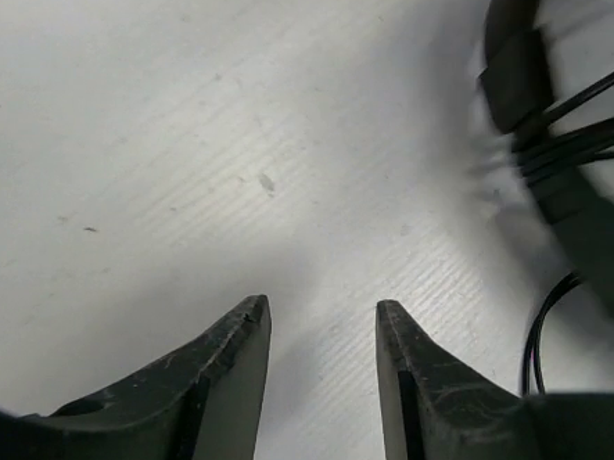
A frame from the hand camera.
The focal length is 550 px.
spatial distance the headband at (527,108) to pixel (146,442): 16cm
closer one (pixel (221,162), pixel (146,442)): Pixel (146,442)
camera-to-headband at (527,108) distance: 17cm
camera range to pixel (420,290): 21cm
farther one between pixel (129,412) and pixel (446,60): Pixel (446,60)
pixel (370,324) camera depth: 20cm
